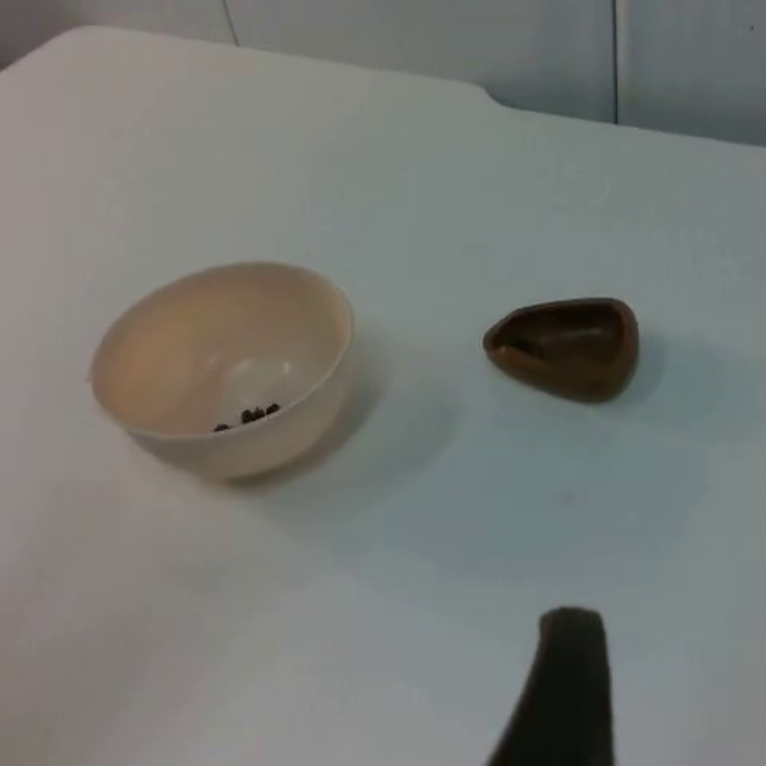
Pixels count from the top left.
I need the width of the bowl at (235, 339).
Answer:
Roughly 13.9 cm.
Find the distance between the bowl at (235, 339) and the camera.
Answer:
Its depth is about 60.8 cm.
